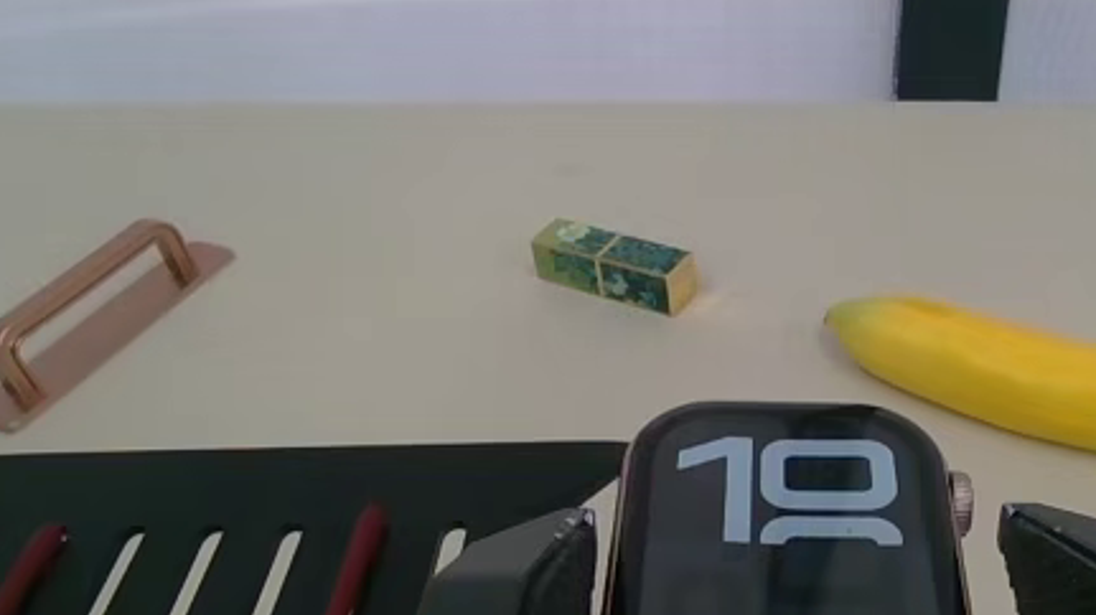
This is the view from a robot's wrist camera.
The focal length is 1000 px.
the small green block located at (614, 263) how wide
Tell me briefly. My estimate is 0.028 m.
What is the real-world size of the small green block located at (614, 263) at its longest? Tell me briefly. Around 0.077 m long.
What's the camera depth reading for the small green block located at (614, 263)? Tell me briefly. Somewhere near 0.423 m.
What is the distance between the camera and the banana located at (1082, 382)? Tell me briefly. I'd estimate 0.336 m.
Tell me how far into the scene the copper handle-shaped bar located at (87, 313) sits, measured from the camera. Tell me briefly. Close to 0.444 m.
